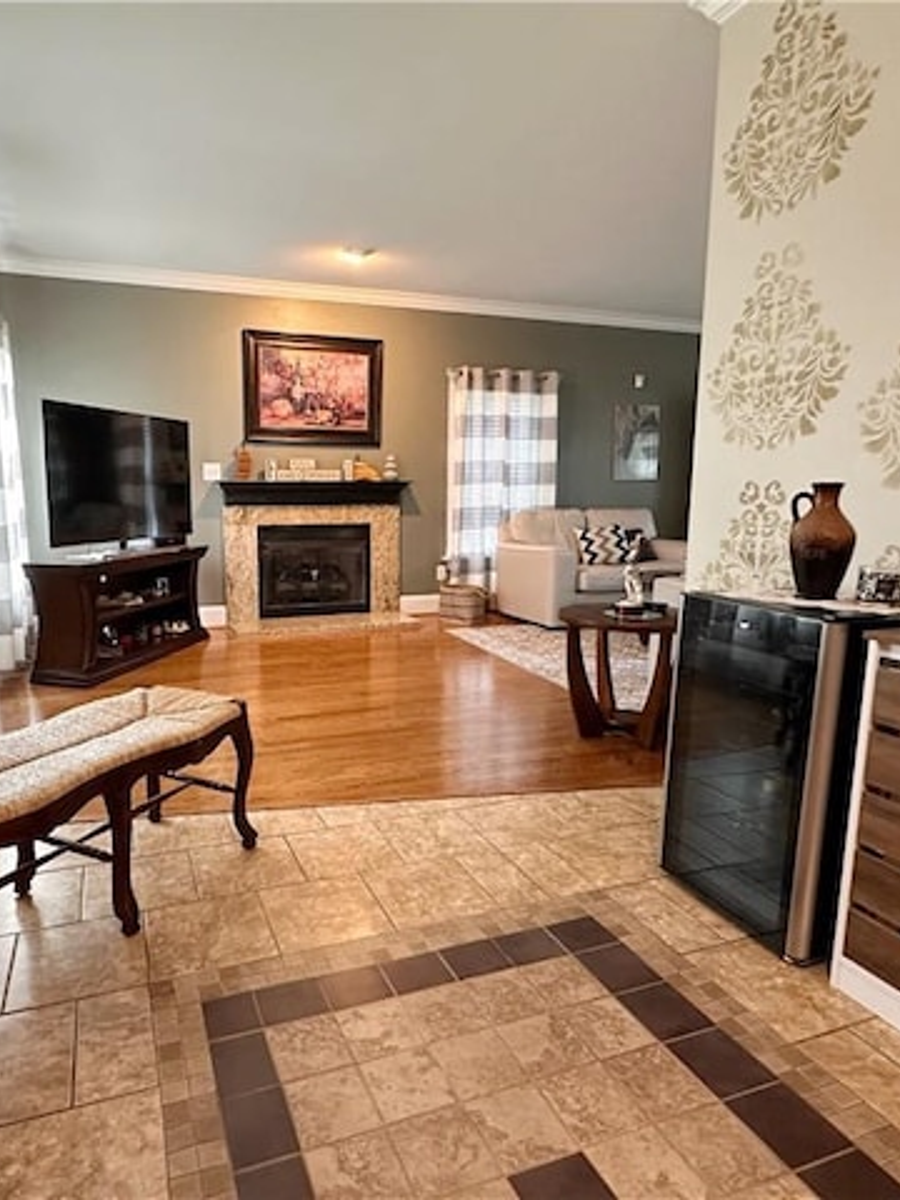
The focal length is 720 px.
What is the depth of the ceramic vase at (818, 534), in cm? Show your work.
Endpoints: (822, 481), (822, 600)
Real size ≈ 28.6 cm
Size in the image = 600 - 481 = 119 px
Distance = focal length × real size / size in the image = 720 × 28.6 / 119 = 173.0 cm
